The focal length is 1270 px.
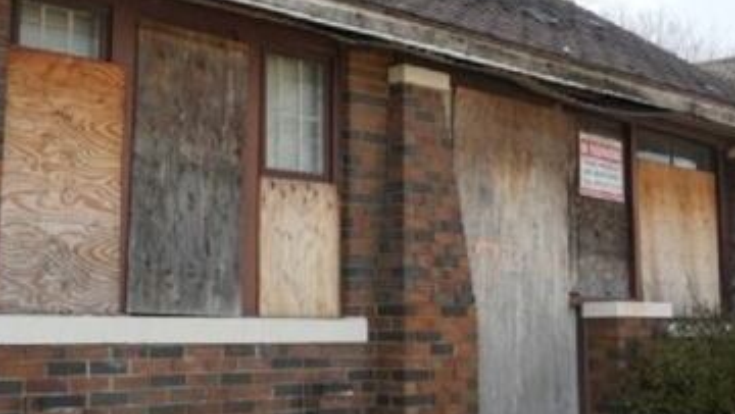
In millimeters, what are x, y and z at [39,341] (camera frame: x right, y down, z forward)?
(-1678, 687, 6565)

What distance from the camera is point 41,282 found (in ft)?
22.2

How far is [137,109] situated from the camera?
732 cm

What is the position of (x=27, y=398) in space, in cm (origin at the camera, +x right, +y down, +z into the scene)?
(-172, 97, 649)

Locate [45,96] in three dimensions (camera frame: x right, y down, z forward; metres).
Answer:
(-1.75, -0.60, 6.89)

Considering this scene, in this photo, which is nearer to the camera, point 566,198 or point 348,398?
point 348,398

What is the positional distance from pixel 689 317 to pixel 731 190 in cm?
175

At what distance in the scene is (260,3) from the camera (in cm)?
710

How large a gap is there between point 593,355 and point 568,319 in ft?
1.12

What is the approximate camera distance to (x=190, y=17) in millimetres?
7594

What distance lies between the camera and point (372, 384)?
27.5ft

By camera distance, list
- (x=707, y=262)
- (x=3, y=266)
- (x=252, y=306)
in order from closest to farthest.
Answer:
(x=3, y=266)
(x=252, y=306)
(x=707, y=262)

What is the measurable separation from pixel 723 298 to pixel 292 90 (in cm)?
548

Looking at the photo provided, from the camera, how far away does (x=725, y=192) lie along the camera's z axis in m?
12.0

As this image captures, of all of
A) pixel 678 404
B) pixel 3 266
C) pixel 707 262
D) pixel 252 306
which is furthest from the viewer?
pixel 707 262

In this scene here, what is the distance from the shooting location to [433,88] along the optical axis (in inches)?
346

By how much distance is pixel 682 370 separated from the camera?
9.53 metres

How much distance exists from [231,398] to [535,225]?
131 inches

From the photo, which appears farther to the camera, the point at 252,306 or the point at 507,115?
the point at 507,115

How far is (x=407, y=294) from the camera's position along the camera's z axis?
27.4 feet

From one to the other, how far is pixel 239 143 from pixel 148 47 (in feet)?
2.84

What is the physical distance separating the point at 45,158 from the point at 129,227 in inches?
25.7
